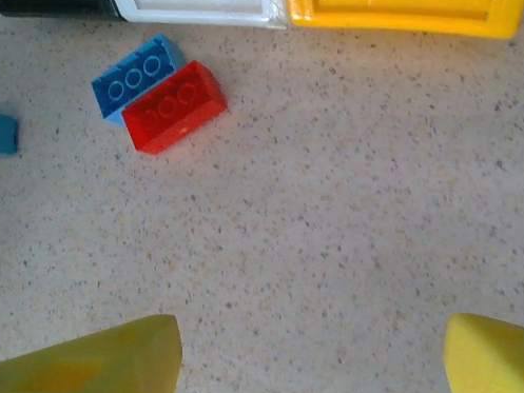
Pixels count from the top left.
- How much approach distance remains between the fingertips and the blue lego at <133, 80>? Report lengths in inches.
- The blue lego at <133, 80> is 8.5 in ahead.
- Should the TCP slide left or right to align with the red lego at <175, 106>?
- Pretty sure it's left.
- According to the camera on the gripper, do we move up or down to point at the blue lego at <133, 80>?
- Nudge it up.
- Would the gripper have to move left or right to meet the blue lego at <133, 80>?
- It's left for the blue lego at <133, 80>.
